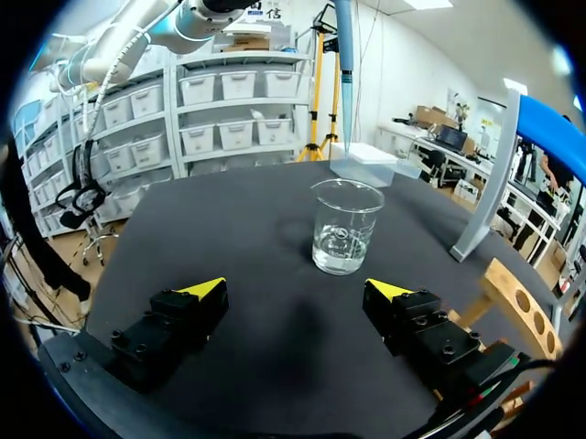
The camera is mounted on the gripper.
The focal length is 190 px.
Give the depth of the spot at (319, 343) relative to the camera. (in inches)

roughly 5.0 inches

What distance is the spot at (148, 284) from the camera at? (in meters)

roughly 0.155 meters

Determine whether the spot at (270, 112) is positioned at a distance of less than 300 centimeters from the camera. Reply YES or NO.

YES

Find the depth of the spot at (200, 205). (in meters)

roughly 0.301 meters

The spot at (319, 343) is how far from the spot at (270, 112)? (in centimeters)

roughly 200.3 centimeters

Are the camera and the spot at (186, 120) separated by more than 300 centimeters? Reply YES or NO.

NO

